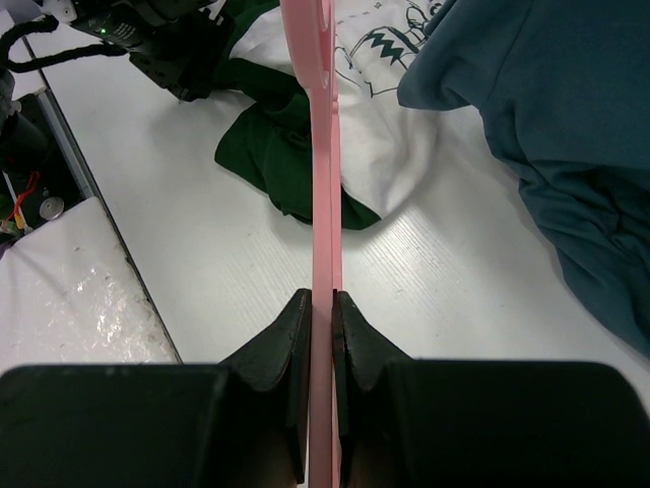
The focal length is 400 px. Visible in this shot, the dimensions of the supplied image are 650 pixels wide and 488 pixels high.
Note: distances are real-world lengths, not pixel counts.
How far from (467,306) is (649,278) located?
0.153 metres

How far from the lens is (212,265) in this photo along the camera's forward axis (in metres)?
0.426

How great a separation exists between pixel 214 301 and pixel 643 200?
16.50 inches

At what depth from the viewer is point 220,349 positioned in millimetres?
394

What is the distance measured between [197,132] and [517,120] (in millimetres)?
354

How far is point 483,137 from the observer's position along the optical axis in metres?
0.448

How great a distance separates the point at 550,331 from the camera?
37.0 centimetres

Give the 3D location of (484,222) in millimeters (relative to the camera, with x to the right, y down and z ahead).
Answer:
(170, -21, 414)

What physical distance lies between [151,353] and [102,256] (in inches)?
5.03

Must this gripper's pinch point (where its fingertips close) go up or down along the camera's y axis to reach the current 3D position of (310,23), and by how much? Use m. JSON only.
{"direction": "up", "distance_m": 0.076}

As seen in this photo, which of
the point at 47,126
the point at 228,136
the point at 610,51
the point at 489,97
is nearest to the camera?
the point at 610,51

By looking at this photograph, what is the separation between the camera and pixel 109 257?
0.440 m

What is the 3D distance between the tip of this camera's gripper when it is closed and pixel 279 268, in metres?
0.272

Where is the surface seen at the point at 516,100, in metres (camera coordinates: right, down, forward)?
(0.161, -0.117, 0.327)

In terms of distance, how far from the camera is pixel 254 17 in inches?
19.84

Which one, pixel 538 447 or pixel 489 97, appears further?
pixel 489 97

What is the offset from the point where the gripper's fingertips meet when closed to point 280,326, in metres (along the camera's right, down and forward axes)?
(-0.011, 0.001, -0.045)

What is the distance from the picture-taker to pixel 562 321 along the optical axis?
1.220 ft

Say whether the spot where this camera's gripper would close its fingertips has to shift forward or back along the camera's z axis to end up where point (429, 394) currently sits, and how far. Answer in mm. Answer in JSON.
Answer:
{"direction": "back", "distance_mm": 116}

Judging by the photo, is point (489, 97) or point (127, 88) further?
point (127, 88)

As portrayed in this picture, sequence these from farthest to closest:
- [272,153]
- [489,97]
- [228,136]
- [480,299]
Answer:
[228,136]
[272,153]
[480,299]
[489,97]

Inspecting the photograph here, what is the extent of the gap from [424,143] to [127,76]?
0.405 meters

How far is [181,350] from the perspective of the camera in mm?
397

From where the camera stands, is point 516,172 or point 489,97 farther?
point 516,172

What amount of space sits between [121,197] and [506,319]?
439 millimetres

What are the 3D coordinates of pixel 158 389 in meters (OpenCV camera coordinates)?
(-0.013, 0.012, 0.032)

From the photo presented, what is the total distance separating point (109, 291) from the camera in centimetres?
42.6
